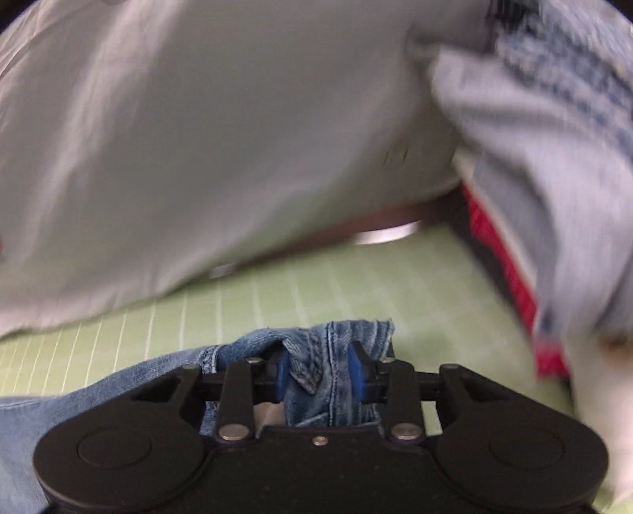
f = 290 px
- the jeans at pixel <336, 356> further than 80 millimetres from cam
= Yes
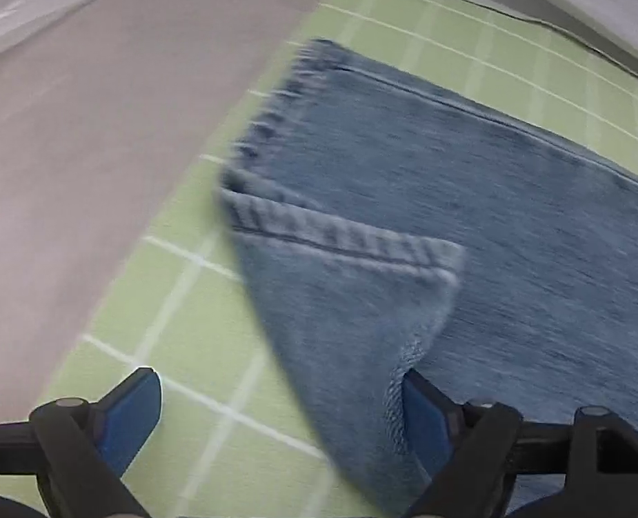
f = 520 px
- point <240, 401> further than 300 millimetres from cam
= No
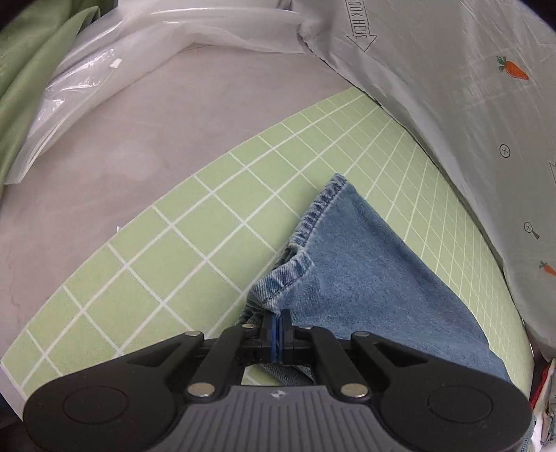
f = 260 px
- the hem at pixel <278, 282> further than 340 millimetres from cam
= No
